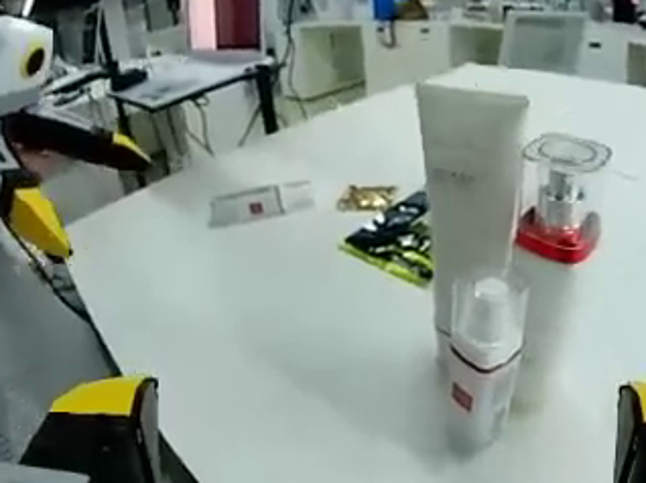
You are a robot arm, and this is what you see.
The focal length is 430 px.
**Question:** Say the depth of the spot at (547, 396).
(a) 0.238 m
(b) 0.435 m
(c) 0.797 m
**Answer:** (a) 0.238 m

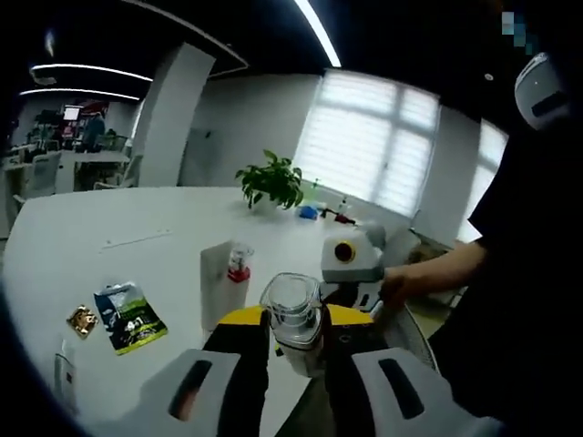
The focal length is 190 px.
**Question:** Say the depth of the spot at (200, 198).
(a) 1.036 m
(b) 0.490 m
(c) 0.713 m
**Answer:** (a) 1.036 m

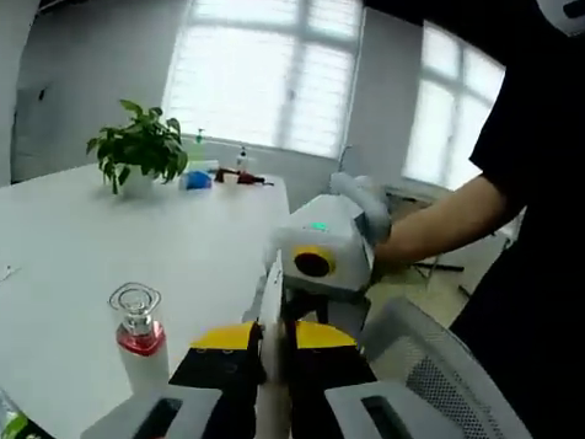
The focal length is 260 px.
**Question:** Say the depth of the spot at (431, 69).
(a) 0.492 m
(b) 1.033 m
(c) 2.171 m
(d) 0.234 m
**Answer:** (c) 2.171 m

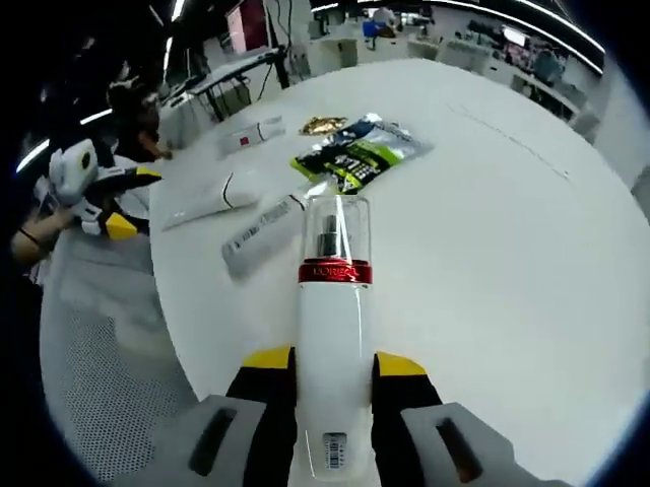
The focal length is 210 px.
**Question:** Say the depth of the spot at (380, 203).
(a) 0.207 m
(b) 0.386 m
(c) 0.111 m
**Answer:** (a) 0.207 m

